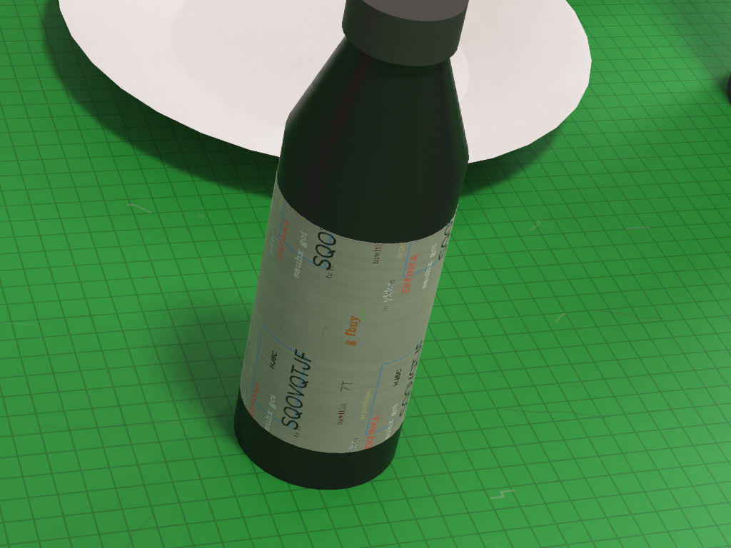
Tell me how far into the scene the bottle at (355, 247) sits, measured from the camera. 49.3 cm.
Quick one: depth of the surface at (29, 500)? 52.5 cm.
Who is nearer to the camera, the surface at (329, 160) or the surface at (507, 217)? The surface at (329, 160).
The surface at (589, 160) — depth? 70.6 cm.
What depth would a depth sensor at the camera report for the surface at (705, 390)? 61.3 cm.
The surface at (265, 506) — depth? 53.9 cm.
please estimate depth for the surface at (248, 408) 54.6 cm.
